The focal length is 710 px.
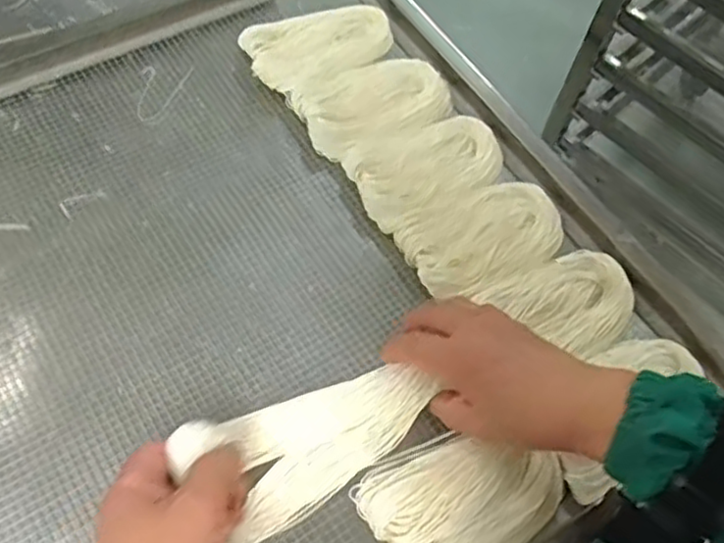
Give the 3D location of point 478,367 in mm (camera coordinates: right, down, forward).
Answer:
(73, 60, 446)

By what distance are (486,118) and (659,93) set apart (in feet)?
1.616

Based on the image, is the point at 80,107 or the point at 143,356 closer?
the point at 143,356

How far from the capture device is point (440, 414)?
0.492 meters

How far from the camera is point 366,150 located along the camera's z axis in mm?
603

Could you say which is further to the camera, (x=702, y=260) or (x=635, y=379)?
(x=702, y=260)

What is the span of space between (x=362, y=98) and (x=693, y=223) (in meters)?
0.734

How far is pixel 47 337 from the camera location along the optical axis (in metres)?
0.524

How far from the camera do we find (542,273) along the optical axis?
560 mm

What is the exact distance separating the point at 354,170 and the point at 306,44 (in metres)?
0.138

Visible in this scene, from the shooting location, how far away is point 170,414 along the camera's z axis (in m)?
0.503

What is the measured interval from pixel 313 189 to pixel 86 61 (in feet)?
0.810

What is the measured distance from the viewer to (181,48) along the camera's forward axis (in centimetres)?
66.9

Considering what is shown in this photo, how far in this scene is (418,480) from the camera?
0.484 metres

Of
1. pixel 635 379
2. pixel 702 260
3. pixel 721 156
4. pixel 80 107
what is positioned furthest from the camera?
pixel 702 260

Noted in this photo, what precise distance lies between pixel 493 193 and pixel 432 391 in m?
0.196

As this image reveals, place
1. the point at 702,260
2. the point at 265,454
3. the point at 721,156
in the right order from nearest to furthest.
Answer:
the point at 265,454
the point at 721,156
the point at 702,260

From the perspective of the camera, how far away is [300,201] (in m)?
0.607

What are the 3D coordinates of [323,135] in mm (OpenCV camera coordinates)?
(-34, -119, 618)

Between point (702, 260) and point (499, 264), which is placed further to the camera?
point (702, 260)

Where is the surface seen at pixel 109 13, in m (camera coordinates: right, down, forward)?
(-0.245, -0.251, 0.685)

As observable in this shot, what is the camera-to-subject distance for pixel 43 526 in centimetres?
47.0

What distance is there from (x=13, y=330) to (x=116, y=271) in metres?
0.085
